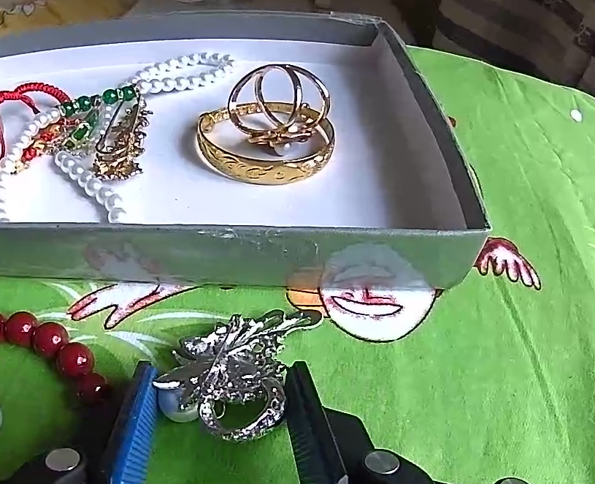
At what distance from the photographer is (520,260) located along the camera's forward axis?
0.567 feet

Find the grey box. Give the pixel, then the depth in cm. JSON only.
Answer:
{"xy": [144, 251], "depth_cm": 13.2}

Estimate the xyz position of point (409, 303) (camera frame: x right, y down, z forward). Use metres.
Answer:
(0.039, 0.021, 0.153)

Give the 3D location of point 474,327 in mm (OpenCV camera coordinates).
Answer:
(63, 29, 149)

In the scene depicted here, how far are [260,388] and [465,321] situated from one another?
7.8 centimetres

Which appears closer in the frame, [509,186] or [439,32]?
[509,186]

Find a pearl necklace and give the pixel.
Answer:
[85,170]

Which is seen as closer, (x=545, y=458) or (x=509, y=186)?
(x=545, y=458)

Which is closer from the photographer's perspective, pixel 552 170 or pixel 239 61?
pixel 552 170

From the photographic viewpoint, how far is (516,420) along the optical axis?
127 mm

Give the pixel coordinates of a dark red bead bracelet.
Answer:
(20,327)

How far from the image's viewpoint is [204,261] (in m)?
0.138

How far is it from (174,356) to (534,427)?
120 millimetres

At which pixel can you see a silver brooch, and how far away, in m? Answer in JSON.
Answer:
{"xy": [235, 360], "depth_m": 0.123}

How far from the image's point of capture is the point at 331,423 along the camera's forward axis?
0.294 feet

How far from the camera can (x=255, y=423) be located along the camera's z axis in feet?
0.363

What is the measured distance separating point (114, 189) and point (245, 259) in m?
0.074

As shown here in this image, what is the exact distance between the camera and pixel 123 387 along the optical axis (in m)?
0.122

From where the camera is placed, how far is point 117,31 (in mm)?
233

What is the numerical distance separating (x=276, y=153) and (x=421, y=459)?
0.453 feet

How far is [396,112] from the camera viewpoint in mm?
223
